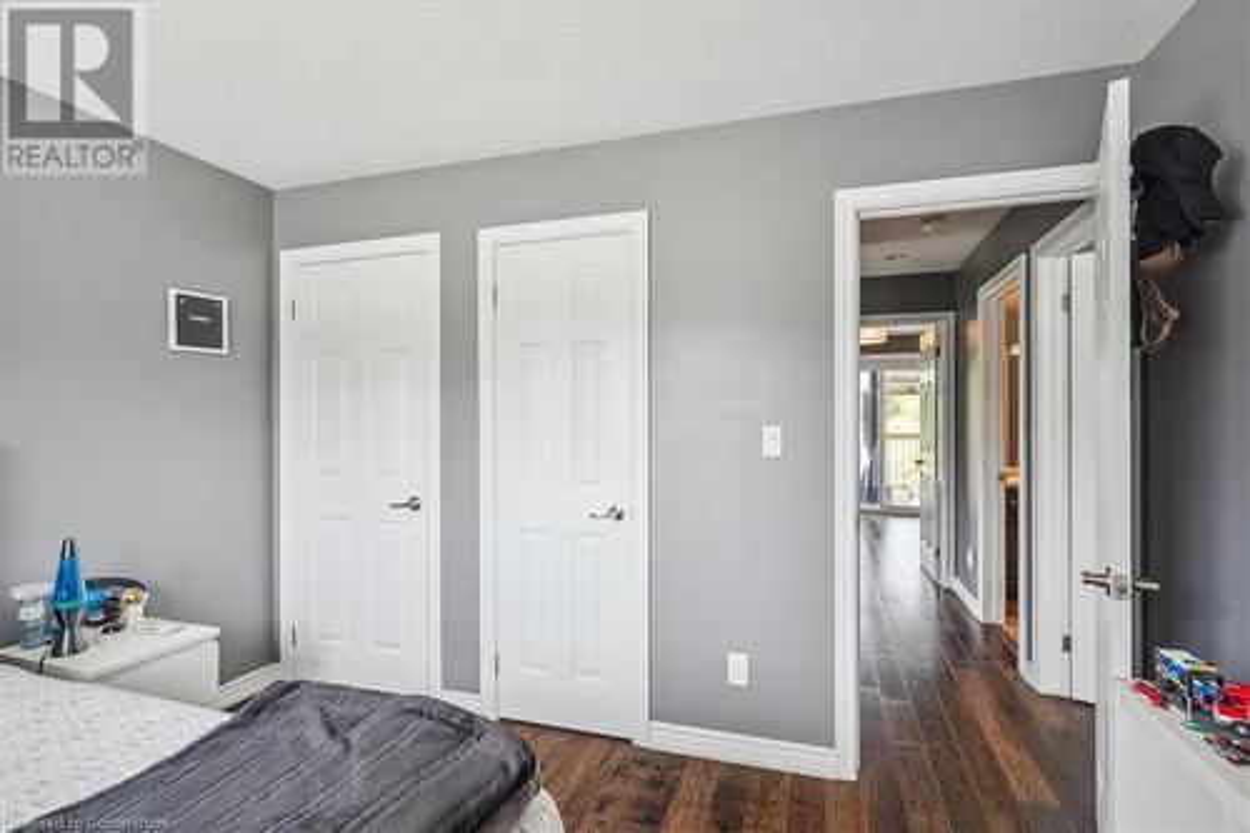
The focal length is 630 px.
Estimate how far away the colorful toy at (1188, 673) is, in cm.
134.9
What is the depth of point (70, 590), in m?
1.967
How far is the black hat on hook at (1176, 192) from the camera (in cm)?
156.0
